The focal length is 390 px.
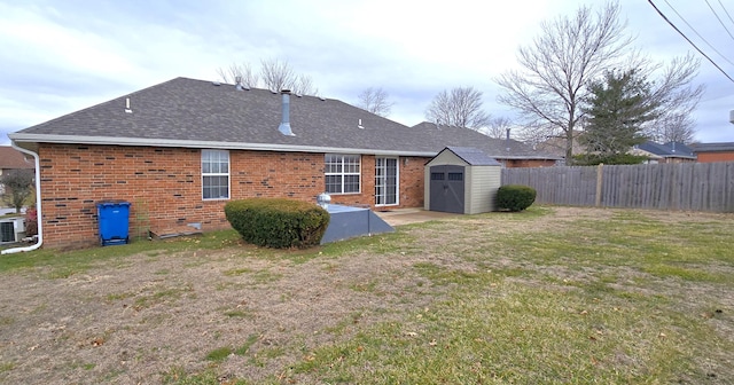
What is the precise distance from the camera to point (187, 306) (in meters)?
4.61

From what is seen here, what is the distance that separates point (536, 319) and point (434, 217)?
9.21m

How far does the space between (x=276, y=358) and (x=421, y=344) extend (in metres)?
1.29

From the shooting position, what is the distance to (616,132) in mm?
21641

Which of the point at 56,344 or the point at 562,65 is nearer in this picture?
the point at 56,344

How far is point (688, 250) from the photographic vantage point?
7.43 metres

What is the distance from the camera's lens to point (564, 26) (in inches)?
861

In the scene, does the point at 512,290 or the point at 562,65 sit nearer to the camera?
the point at 512,290

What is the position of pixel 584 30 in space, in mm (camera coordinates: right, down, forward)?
(11980, -8946, 21359)

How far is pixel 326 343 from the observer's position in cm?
358

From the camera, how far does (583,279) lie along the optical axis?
18.4 feet

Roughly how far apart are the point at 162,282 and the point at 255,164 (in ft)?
20.0

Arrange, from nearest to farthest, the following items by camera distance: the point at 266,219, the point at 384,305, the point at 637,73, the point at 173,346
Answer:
the point at 173,346, the point at 384,305, the point at 266,219, the point at 637,73

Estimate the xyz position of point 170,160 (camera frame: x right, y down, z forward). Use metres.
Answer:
(-4.99, -0.80, 9.82)

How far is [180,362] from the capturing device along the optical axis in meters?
3.26

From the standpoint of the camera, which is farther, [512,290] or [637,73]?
[637,73]

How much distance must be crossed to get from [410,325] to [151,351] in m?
2.41

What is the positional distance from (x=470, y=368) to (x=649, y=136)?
24830 millimetres

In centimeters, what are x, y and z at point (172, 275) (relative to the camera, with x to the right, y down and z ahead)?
(-300, 128, 598)

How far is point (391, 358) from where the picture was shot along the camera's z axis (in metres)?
3.27

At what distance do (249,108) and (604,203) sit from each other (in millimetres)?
14519

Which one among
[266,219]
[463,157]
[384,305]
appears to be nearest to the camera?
[384,305]

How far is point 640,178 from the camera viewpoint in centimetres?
1496
